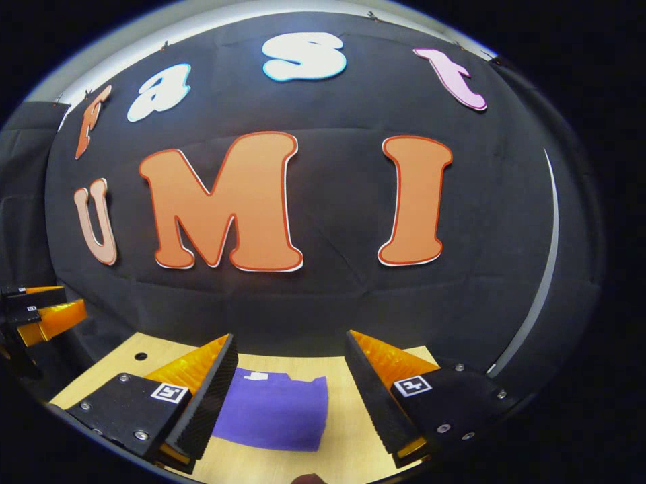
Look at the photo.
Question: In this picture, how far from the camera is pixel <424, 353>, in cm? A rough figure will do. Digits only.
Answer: 60

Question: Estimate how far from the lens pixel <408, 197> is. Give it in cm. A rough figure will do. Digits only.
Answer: 40

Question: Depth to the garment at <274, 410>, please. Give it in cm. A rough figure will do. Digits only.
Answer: 37

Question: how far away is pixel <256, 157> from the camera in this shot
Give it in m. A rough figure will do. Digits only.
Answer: 0.36

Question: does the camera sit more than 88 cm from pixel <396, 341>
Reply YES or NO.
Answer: NO

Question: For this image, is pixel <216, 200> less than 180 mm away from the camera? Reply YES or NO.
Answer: NO

